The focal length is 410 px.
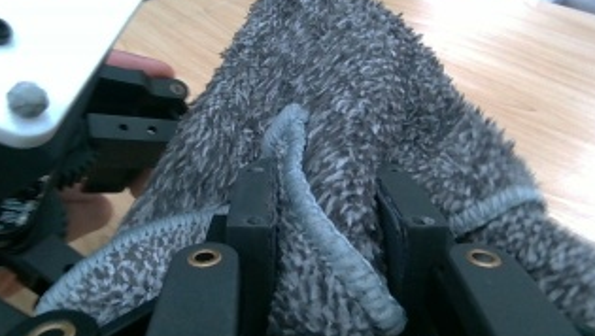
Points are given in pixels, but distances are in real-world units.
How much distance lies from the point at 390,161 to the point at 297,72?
0.127 feet

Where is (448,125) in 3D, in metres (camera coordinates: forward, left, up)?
(0.111, -0.040, 0.011)

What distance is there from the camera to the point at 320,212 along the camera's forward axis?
86 mm

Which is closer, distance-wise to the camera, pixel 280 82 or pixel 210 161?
pixel 210 161

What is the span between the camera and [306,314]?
76mm

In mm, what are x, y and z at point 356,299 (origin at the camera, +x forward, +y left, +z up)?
(77, -11, -25)

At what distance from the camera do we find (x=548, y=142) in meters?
0.289

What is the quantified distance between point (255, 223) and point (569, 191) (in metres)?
0.257

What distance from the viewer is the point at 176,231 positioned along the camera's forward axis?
8.6 cm

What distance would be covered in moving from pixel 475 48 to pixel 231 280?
376 mm

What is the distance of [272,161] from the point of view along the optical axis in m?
0.095

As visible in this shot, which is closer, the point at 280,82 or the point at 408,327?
the point at 408,327

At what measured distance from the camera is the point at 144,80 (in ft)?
0.470

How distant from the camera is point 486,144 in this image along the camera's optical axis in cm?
10.3

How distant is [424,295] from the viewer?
0.077 m

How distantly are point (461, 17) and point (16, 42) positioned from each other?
0.427 metres

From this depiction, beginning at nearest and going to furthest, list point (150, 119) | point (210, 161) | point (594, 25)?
point (210, 161), point (150, 119), point (594, 25)

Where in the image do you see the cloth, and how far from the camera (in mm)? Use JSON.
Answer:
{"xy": [359, 102], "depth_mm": 105}
